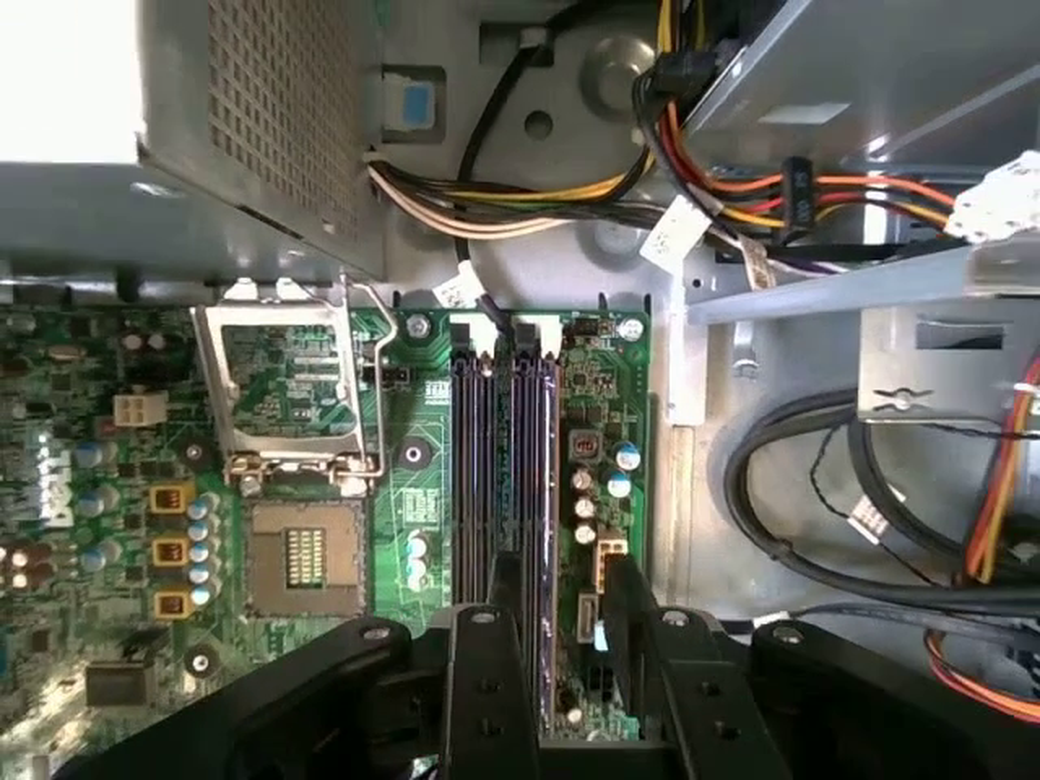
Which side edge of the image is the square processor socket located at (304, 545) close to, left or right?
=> Left
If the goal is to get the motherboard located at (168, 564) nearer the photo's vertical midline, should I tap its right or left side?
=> Left
